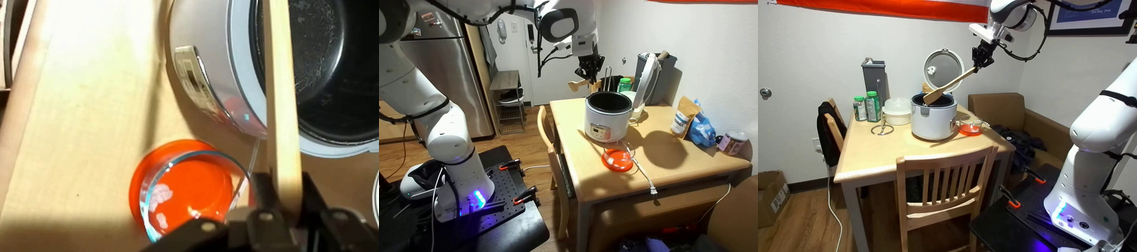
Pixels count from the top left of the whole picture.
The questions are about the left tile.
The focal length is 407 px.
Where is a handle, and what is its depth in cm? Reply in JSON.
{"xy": [282, 76], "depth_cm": 16.8}
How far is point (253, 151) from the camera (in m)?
0.648
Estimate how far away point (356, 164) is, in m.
0.745
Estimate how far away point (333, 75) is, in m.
0.557
